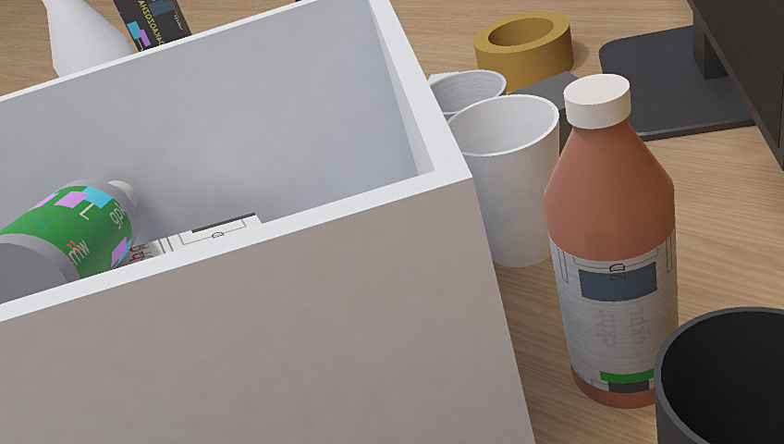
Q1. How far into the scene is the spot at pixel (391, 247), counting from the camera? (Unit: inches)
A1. 10.3 inches

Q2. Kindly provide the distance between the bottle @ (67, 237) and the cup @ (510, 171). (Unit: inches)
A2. 11.2 inches

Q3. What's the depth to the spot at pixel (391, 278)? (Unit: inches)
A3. 10.7 inches

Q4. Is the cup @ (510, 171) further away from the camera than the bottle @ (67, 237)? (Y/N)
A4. Y

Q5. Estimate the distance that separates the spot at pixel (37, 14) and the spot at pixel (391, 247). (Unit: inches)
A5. 80.0 inches

